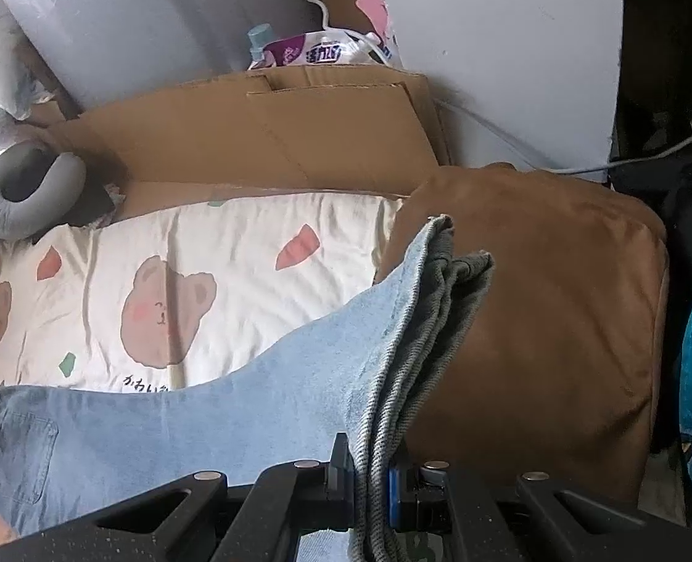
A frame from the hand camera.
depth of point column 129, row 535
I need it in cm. I'd estimate 5.9 cm.
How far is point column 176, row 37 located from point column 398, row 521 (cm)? Straight line: 75.6 cm.
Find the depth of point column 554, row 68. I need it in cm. 40.5 cm, roughly.
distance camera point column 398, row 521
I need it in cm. Around 8.8 cm.
